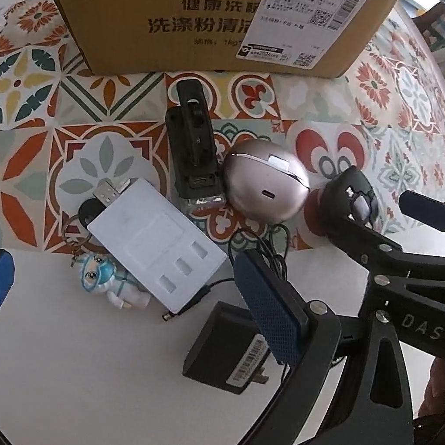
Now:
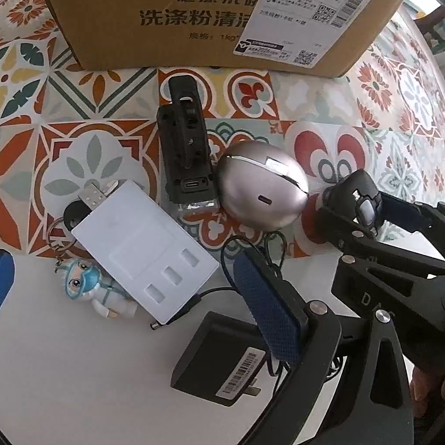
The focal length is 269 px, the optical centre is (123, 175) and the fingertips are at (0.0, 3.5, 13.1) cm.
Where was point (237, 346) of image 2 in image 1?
[246, 333]
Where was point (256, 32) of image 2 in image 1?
[257, 37]
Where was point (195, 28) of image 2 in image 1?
[200, 34]
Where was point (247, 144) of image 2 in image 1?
[251, 142]
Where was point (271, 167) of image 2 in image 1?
[274, 164]
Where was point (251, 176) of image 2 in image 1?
[255, 172]
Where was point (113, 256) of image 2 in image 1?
[126, 250]
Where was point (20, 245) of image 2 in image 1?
[36, 242]
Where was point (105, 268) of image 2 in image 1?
[119, 260]
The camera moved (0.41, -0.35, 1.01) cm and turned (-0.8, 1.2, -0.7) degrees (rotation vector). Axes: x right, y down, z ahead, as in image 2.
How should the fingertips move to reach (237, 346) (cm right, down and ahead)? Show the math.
In image 1: (246, 333)
Lens distortion: too large to triangulate
Depth ≈ 11.1 cm
Right of the camera ≈ 6.0 cm
Down from the camera ≈ 9.0 cm
From the fingertips = (right, down, depth) - fingertips = (6.0, 9.0, 11.1) - (0.0, 3.5, 13.1) = (6.0, 5.5, -2.0) cm
Would closing now pinch that exact spot? no
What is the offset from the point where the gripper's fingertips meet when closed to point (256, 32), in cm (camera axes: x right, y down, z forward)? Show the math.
In image 1: (257, 37)
Lens distortion: too large to triangulate
Depth ≈ 13.7 cm
Right of the camera ≈ 8.3 cm
Down from the camera ≈ -9.0 cm
From the fingertips = (right, down, depth) - fingertips = (8.3, -9.0, 13.7) - (0.0, 3.5, 13.1) = (8.3, -12.5, 0.6) cm
Would closing now pinch that exact spot? no
